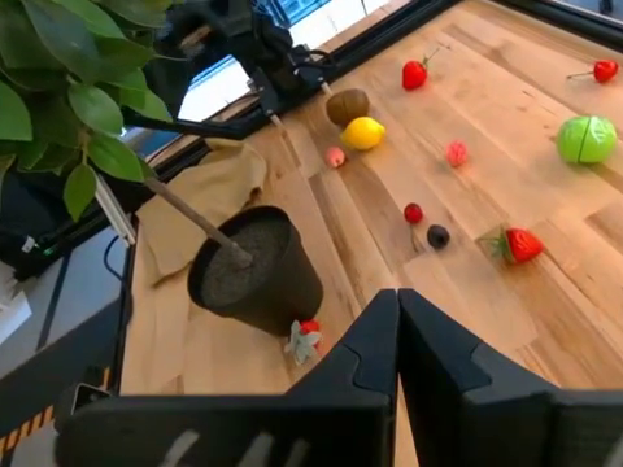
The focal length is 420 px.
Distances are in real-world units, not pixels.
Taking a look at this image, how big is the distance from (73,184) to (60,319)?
2.429 meters

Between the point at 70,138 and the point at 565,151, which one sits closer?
the point at 70,138

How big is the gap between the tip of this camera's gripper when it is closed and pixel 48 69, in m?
0.201

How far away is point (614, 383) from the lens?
0.270m

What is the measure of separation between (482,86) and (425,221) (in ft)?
0.757

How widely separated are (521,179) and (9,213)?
2.936 feet

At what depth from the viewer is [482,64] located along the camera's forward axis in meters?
0.569

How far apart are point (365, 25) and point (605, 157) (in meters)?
0.564

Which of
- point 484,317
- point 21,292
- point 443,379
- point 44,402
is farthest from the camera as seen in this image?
point 21,292

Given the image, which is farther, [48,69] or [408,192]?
[408,192]

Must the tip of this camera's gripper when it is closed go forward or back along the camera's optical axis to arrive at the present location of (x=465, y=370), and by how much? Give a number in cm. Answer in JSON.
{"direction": "back", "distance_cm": 4.5}

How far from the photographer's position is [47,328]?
2360 mm

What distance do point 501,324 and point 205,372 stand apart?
1.038 ft

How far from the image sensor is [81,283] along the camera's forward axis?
250.4cm

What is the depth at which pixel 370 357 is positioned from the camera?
6.8 centimetres

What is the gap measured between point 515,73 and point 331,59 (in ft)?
1.152

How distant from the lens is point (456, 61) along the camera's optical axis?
0.602 meters

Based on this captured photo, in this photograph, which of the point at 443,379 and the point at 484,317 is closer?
the point at 443,379

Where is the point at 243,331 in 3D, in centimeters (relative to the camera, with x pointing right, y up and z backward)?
(-7.5, -11.1, -48.6)

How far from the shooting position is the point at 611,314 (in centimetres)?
29.7

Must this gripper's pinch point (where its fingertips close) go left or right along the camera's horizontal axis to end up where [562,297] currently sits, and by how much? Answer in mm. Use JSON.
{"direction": "right", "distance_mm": 183}

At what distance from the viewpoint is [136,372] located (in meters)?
0.533

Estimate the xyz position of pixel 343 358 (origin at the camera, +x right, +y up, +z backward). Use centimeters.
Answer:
(0.5, -2.0, -6.9)

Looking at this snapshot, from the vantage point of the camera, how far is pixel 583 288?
1.045 ft

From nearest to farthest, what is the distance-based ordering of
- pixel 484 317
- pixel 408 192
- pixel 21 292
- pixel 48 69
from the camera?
1. pixel 48 69
2. pixel 484 317
3. pixel 408 192
4. pixel 21 292

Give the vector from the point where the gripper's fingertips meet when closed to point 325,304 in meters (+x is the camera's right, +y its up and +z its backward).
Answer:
(-0.008, -0.056, -0.342)

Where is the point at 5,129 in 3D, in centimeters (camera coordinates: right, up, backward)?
(-12.9, 4.4, -19.5)
